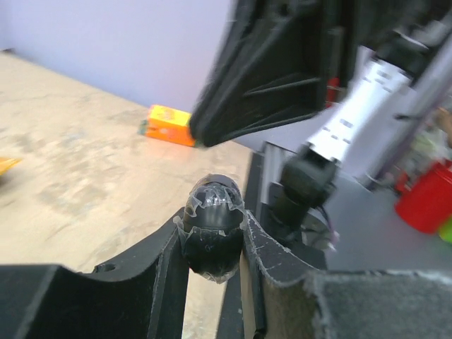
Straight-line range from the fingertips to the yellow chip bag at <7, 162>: 36cm.
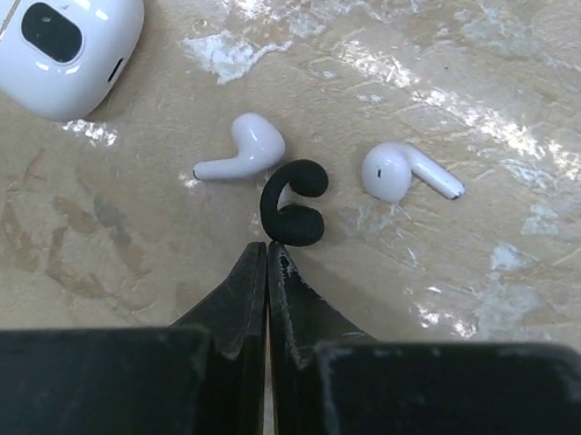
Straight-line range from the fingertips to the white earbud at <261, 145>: 4cm.
